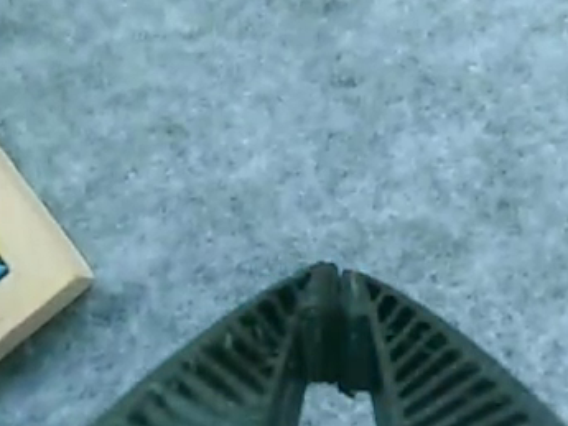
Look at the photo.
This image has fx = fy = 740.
Is the spot at (158, 158) more distant from the camera than 7 cm? Answer: Yep
Tell me if the spot at (81, 362) is beyond 7 cm from the camera. Answer: Yep
The spot at (22, 43) is how far from the spot at (483, 211), in cm? Answer: 10.5 cm
Between the spot at (509, 285) and the spot at (22, 43), which is at greater depth? Answer: The spot at (22, 43)
What's the camera's distance to the spot at (316, 193), in cm? Answer: 15.0 cm
What distance is the spot at (519, 206) from the camera at, in cm? Answer: 14.2 cm
What is the distance between the camera and the spot at (483, 211), in cm? Answer: 14.3 cm
